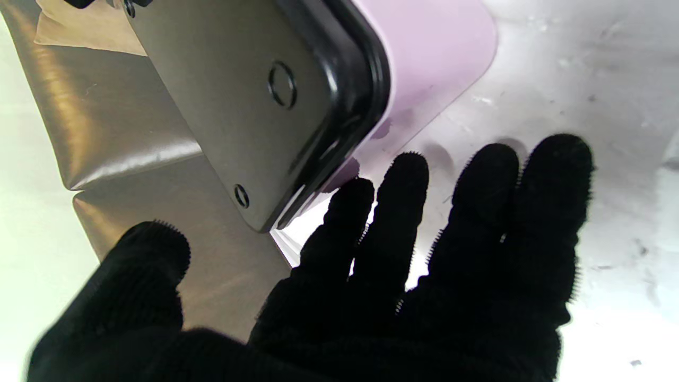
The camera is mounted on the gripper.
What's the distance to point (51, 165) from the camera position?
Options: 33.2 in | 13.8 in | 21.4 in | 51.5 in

13.8 in

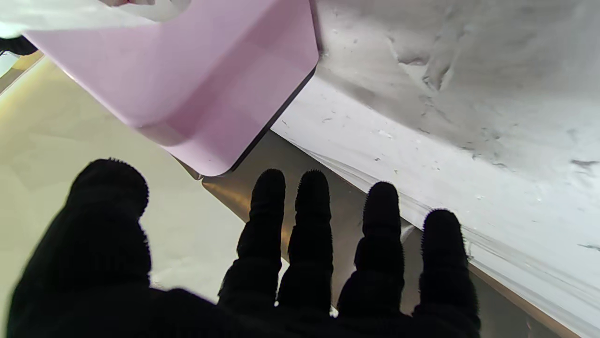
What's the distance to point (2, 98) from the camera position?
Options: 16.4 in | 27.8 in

27.8 in

